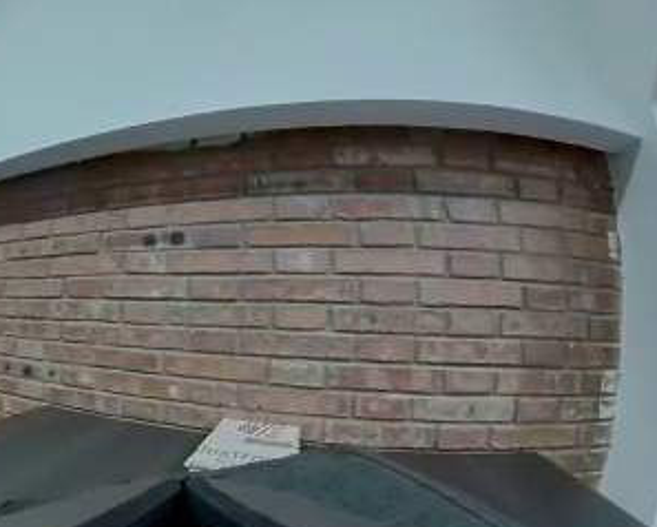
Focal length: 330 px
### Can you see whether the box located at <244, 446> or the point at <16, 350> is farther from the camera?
the point at <16, 350>

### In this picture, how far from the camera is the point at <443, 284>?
74.2 cm

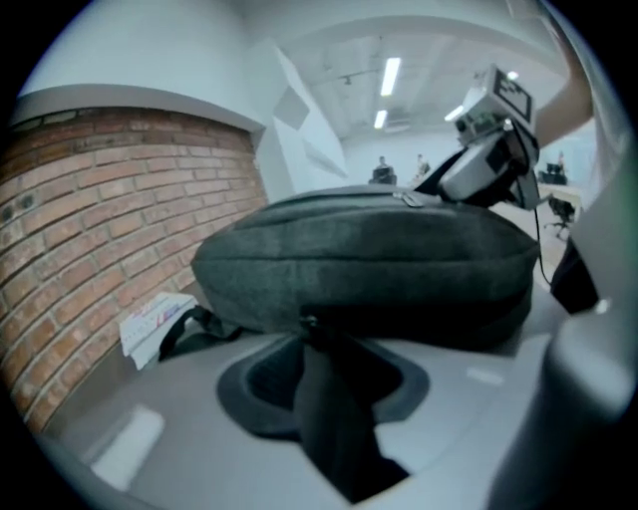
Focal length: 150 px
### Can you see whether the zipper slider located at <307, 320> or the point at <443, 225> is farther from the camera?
the zipper slider located at <307, 320>

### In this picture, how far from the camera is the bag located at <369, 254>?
9.0 cm

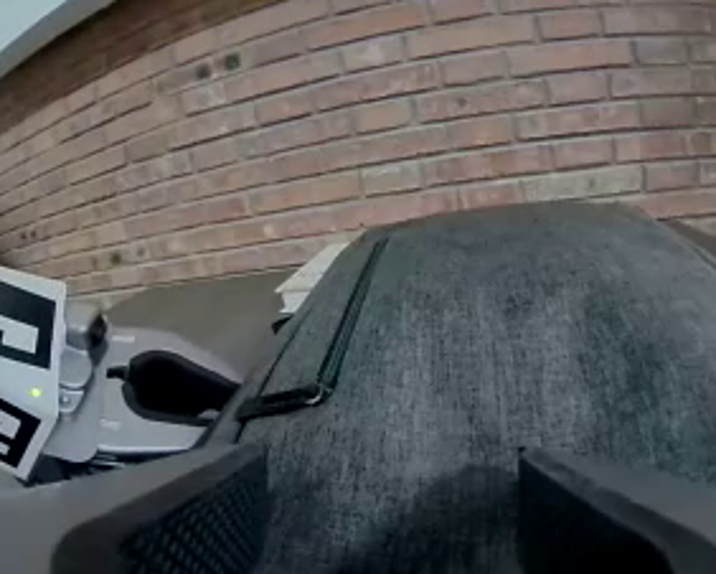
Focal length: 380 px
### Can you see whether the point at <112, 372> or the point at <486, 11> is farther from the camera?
the point at <486, 11>

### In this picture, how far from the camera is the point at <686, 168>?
56.4 cm

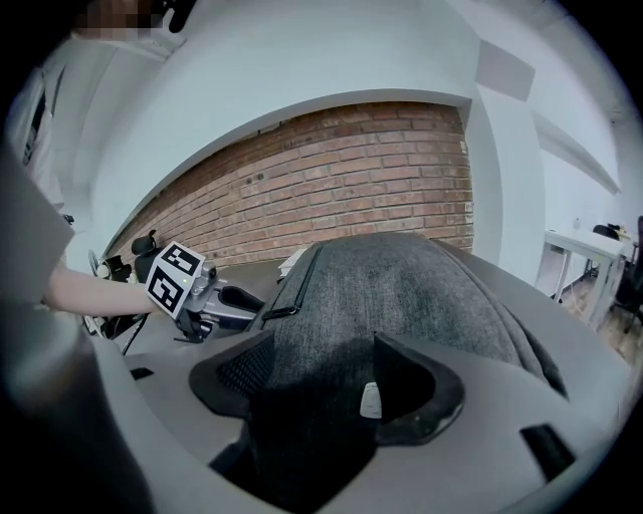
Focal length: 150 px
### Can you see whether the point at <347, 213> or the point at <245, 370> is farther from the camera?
the point at <347, 213>

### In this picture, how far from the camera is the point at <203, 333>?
20.2 cm

